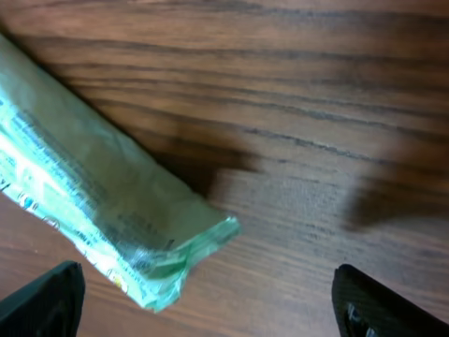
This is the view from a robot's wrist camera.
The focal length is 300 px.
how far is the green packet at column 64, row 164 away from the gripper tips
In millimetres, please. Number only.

63

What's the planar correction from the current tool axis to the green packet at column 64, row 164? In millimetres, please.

51 left, 29 up

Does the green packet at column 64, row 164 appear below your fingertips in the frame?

no

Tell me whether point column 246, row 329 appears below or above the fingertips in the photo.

below

